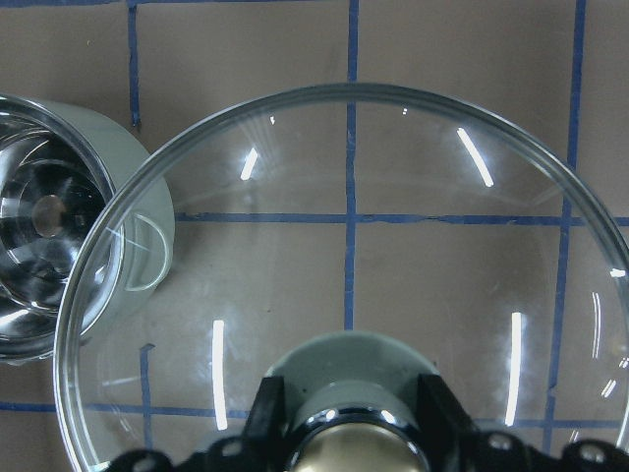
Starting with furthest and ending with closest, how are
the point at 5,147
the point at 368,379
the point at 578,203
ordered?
the point at 5,147 > the point at 578,203 > the point at 368,379

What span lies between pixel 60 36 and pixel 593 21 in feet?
1.888

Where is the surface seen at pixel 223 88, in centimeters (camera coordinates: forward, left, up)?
(50.4, 10.3, 16.3)

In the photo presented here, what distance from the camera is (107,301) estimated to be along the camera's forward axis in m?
0.402

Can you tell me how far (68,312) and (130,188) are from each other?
5.8cm

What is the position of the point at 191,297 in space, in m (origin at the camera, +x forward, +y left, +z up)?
(0.535, 0.147, -0.072)

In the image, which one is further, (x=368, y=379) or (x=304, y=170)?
(x=304, y=170)

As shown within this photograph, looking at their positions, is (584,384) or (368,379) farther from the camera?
(584,384)

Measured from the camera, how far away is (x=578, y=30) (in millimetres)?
475

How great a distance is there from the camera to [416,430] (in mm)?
125

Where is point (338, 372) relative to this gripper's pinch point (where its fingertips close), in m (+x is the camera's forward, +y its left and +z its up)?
(-0.010, 0.005, 0.013)

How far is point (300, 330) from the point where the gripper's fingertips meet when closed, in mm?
377

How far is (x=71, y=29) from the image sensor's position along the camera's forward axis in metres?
0.507

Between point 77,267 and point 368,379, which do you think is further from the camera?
point 77,267

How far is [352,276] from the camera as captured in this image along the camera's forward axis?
52.1 centimetres

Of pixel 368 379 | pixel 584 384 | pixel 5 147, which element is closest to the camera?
pixel 368 379

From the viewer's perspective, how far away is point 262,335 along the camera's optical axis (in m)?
0.536

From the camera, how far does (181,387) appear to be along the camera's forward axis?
0.550 meters

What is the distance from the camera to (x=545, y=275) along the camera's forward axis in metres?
0.507

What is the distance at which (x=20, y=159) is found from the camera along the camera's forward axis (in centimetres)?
48.2

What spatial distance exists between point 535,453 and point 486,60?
1.527 ft

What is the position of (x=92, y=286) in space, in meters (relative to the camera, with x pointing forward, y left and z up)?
(0.199, 0.098, -0.022)

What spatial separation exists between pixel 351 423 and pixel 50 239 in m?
0.477

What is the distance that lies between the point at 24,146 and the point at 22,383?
0.973 feet

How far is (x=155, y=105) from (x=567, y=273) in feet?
1.622

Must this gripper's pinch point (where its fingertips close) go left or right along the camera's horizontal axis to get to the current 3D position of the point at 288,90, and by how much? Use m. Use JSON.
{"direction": "left", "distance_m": 0.023}

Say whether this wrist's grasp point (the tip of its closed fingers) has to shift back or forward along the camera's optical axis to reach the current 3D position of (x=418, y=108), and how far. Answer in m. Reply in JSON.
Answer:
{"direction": "forward", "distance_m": 0.031}
